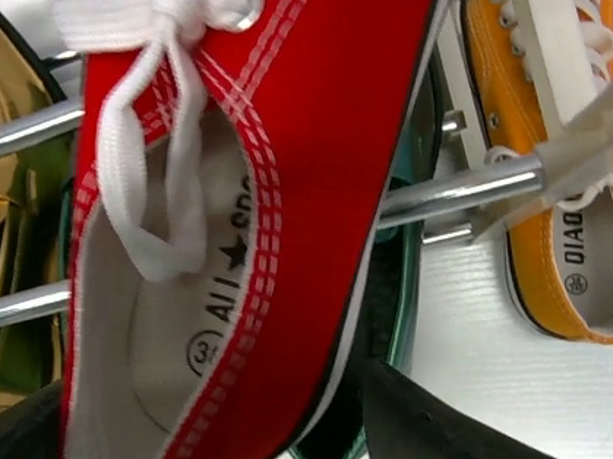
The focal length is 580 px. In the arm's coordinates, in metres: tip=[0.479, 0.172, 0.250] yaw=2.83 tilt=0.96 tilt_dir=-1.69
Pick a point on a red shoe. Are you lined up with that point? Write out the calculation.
Red shoe: at (221, 252)
Spot straight below the gripper: (231, 375)
Gap right in the picture: about 0.009 m
Gap up in the picture: about 0.026 m
Picture right, in the arm's axes = (cos(yaw), sin(yaw)) = (cos(2.83), sin(2.83)) = (-0.952, 0.307)
Picture up, in the arm's axes = (-sin(yaw), cos(yaw)) = (-0.307, -0.952)
Move = gap right * picture right + gap up * picture up = 0.009 * (-0.952, 0.307) + 0.026 * (-0.307, -0.952) = (-0.017, -0.022) m
Target = tip + move = (0.479, 0.172) + (-0.017, -0.022) = (0.462, 0.150) m
Distance to move = sqrt((-0.017)^2 + (-0.022)^2) = 0.028 m
Lined up (within 0.02 m)? 0.028 >= 0.02, so no
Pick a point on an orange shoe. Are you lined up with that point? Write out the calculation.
Orange shoe: at (578, 256)
Spot straight below the gripper: (231, 375)
Gap right in the picture: about 0.133 m
Gap up in the picture: about 0.050 m
Picture right, in the arm's axes = (cos(yaw), sin(yaw)) = (cos(2.83), sin(2.83)) = (-0.952, 0.307)
Picture up, in the arm's axes = (-sin(yaw), cos(yaw)) = (-0.307, -0.952)
Move = gap right * picture right + gap up * picture up = 0.133 * (-0.952, 0.307) + 0.050 * (-0.307, -0.952) = (-0.142, -0.007) m
Target = tip + move = (0.479, 0.172) + (-0.142, -0.007) = (0.337, 0.165) m
Distance to move = sqrt((-0.142)^2 + (-0.007)^2) = 0.142 m
Lined up (within 0.02 m)? 0.142 >= 0.02, so no
